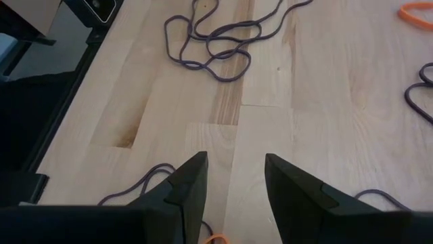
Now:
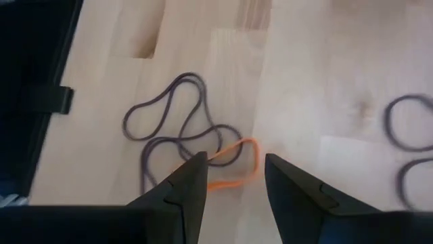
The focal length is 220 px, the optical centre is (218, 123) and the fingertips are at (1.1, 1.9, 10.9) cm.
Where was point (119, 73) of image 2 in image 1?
[97, 161]
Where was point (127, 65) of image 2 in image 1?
[106, 154]
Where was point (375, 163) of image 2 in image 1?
out of view
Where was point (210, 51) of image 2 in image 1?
[185, 143]
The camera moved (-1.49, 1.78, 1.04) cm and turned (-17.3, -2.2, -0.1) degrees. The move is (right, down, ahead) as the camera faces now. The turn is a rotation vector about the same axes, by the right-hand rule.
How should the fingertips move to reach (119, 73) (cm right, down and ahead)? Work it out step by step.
Match in image 1: (97, 161)
Lens distortion: small
Corrected for the turn = (97, 161) rotated by (17.3, 2.2, 0.1) degrees = (108, 94)
Shift in y = 94 − 73 = 21 px
Pixels from centre = 94 − 123 = -29 px
Depth = (focal length × move down − pixels from centre × move ahead) / shift = (220 × 1.78 − (-29) × 1.04) / 21 = (391.6 − (-30.16)) / 21 = 421.76 / 21 = 20.1 cm
Right of the camera = (x − centre x) × depth / focal length = (119 − 218) × 20.1 / 220 = -9.0 cm
Down from the camera = (y − centre y) × depth / focal length = (73 − 123) × 20.1 / 220 = -4.6 cm
From the fingertips = (right, down, depth) − fingertips = (-9.0, -4.6, 20.1) − (1.1, 1.9, 10.9) = (-10.1, -6.5, 9.2) cm
If I closed now, would that point be between the fingertips? no
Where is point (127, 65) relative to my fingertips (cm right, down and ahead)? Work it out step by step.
Match in image 1: (106, 154)
Lens distortion: small
Corrected for the turn = (106, 154) rotated by (17.3, 2.2, 0.1) degrees = (116, 87)
Shift in y = 87 − 65 = 22 px
Pixels from centre = 87 − 123 = -36 px
Depth = (focal length × move down − pixels from centre × move ahead) / shift = (220 × 1.78 − (-36) × 1.04) / 22 = (391.6 − (-37.44)) / 22 = 429.04 / 22 = 19.5 cm
Right of the camera = (x − centre x) × depth / focal length = (127 − 218) × 19.5 / 220 = -8.1 cm
Down from the camera = (y − centre y) × depth / focal length = (65 − 123) × 19.5 / 220 = -5.1 cm
From the fingertips = (right, down, depth) − fingertips = (-8.1, -5.1, 19.5) − (1.1, 1.9, 10.9) = (-9.2, -7.0, 8.6) cm
If I closed now, would that point be between the fingertips? no
